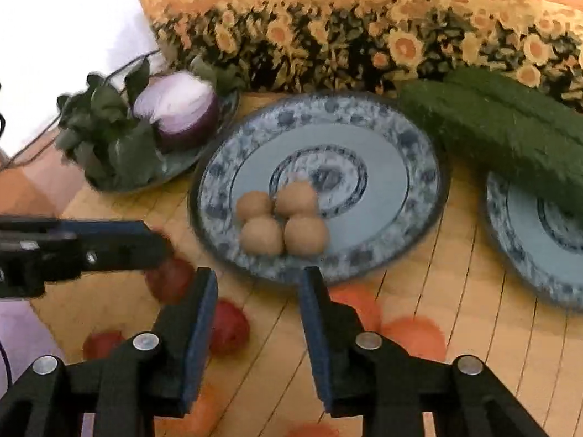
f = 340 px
Q: Determine whether the tan round fruit at (260, 233) is narrower than 5 cm.
A: yep
Q: The yellow gridded board or the tan round fruit at (260, 233), which one's closer?
A: the yellow gridded board
